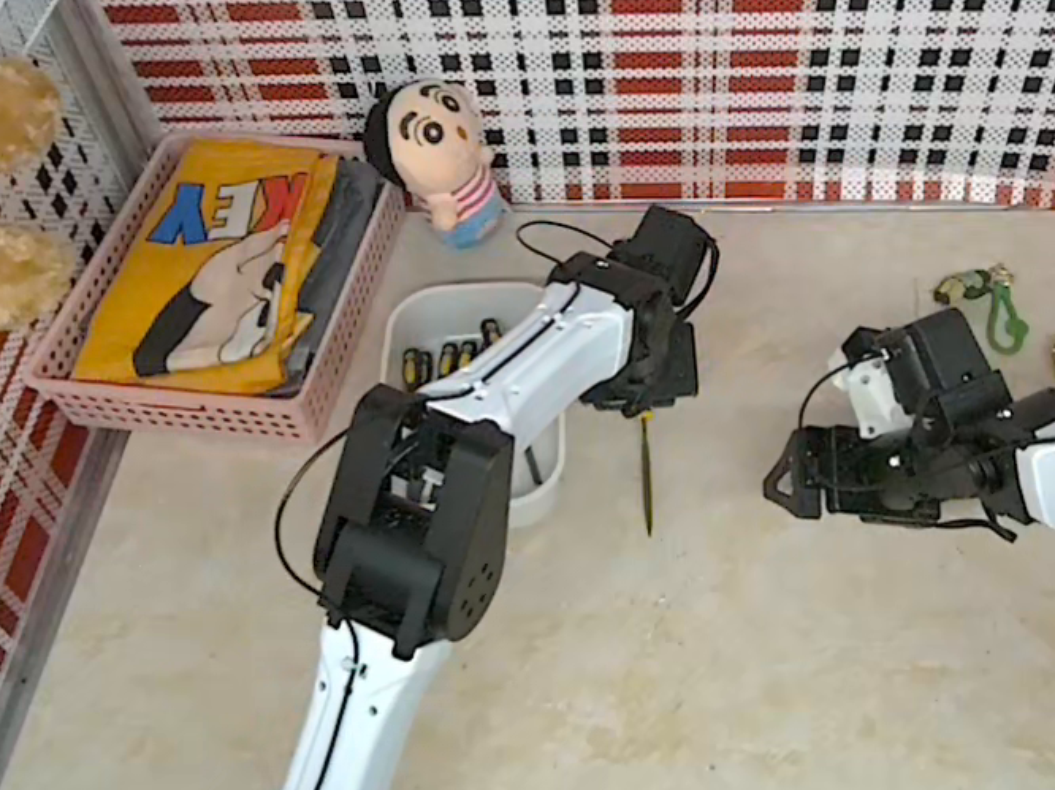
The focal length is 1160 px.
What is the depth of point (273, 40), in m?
1.13
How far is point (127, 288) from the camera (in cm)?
109.3
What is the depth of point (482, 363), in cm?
70.1
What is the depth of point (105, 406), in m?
1.04
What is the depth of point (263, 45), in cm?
113.4
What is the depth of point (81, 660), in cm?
93.7
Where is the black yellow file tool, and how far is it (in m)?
(643, 445), 1.047 m
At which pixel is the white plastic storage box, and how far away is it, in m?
(422, 314), 1.079 m
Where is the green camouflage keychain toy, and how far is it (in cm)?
(951, 288), 115.5 cm
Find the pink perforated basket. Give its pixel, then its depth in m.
(201, 282), 1.086 m
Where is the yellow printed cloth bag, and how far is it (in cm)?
(219, 271), 109.1 cm
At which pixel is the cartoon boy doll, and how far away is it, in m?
(422, 135), 1.103 m
